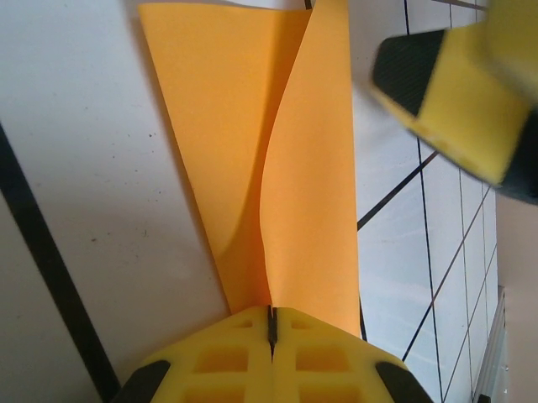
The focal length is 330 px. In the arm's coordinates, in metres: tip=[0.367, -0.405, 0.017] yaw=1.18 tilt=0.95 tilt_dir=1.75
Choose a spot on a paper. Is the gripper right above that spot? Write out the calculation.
Paper: pixel (312, 194)
Spot straight below the gripper: (253, 318)
Gap right in the image ≈ 0.024 m
Gap up in the image ≈ 0.037 m
Image right, in the arm's axes = (cos(yaw), sin(yaw)) = (cos(1.18), sin(1.18)) = (0.381, 0.925)
Image up, in the arm's axes = (-sin(yaw), cos(yaw)) = (-0.925, 0.381)
Move = gap right * image right + gap up * image up = 0.024 * (0.381, 0.925) + 0.037 * (-0.925, 0.381) = (-0.025, 0.036) m
Target = tip + move = (0.367, -0.405) + (-0.025, 0.036) = (0.342, -0.369) m
Distance to move = sqrt((-0.025)^2 + 0.036^2) = 0.044 m
Lined up (within 0.02 m)? 0.044 >= 0.02, so no
